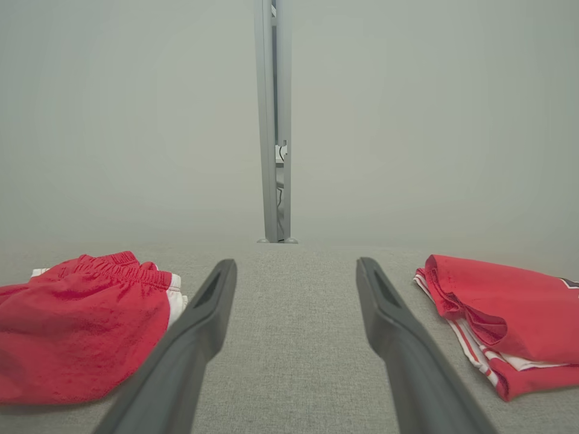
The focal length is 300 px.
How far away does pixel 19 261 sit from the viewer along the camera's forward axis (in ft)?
1.44

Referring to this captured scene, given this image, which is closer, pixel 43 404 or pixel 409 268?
pixel 43 404

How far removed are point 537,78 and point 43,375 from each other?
937 mm

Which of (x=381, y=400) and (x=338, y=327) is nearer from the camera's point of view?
(x=381, y=400)

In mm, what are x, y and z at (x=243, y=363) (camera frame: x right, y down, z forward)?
(-40, 129, 252)

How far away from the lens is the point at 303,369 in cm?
24.6

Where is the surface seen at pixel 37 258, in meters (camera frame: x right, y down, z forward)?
(-0.388, 0.064, 0.447)

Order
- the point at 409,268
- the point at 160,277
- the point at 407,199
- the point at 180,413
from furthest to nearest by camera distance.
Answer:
the point at 407,199 → the point at 409,268 → the point at 160,277 → the point at 180,413

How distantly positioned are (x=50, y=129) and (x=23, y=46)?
19.6 cm

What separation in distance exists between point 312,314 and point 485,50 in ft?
2.25

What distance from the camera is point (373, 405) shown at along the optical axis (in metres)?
0.22

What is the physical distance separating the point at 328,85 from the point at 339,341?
0.60 metres

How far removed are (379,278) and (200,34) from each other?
2.520ft

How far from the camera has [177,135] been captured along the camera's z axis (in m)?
0.77

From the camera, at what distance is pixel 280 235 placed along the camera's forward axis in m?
0.86

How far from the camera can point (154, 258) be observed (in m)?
0.45

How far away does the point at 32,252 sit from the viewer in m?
0.47

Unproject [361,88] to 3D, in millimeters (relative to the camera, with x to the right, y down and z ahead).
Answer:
(163, -290, 694)

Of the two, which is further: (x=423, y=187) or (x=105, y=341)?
(x=423, y=187)

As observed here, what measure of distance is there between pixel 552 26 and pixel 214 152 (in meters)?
0.79

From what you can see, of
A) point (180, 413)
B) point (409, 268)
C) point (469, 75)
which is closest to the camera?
point (180, 413)

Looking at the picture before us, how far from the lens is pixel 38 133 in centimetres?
80.1

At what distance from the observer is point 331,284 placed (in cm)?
37.5
